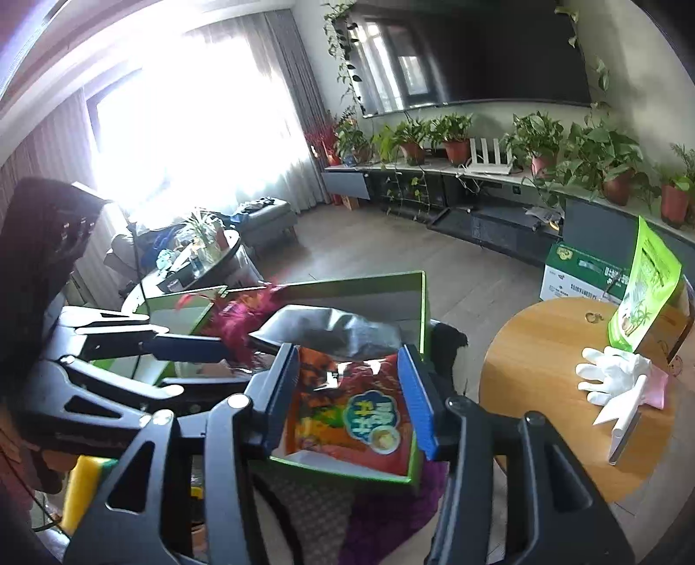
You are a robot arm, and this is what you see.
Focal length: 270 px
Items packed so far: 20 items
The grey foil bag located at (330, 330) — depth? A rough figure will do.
Approximately 26 cm
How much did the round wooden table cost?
I can't tell what the table cost from a photo.
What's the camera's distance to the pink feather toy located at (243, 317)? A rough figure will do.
Approximately 29 cm
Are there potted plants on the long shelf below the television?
Yes, several potted plants are lined up along it.
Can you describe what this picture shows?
A dark gripper is held over an open green-edged box with a red-orange packet and a silvery bag in it, in a bright living room with a round wooden table, potted plants and a wall-mounted television.
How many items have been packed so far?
So far, 20 items have been packed.
